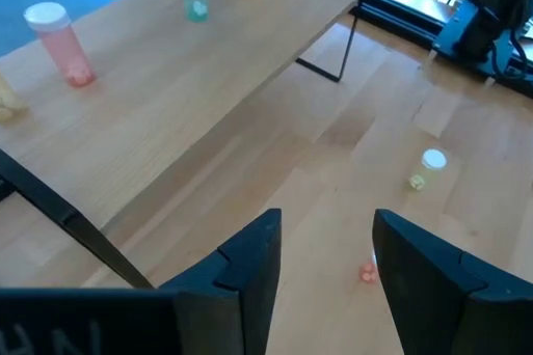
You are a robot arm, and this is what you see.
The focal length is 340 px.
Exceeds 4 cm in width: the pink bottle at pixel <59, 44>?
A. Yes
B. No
B. No
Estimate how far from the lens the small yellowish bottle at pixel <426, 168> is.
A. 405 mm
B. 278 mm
A. 405 mm
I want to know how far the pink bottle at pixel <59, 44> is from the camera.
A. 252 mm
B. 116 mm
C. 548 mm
A. 252 mm
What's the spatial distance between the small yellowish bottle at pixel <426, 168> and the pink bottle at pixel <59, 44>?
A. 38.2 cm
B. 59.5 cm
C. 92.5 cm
A. 38.2 cm
